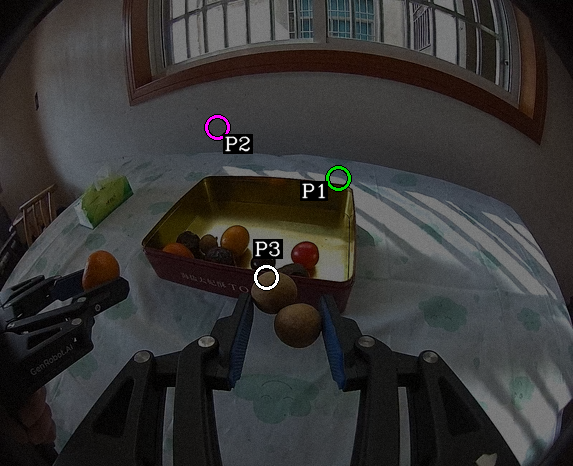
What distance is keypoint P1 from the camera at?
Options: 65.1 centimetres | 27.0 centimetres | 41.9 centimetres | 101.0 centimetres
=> 41.9 centimetres
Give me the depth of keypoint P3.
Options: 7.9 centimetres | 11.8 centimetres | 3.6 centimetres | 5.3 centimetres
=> 11.8 centimetres
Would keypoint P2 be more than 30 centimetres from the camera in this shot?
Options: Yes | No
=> Yes
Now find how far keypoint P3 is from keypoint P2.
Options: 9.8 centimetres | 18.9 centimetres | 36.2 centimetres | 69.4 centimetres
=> 69.4 centimetres
